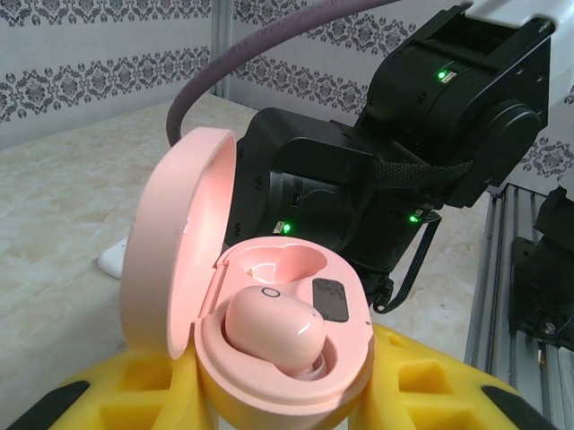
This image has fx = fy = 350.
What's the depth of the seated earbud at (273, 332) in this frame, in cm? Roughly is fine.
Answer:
7 cm
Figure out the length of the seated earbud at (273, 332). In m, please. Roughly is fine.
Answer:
0.02 m
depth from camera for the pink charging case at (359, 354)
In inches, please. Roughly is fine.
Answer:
3 in
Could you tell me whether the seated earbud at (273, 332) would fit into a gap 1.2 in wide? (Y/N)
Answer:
Y
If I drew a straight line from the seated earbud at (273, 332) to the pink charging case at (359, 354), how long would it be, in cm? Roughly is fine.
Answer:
2 cm
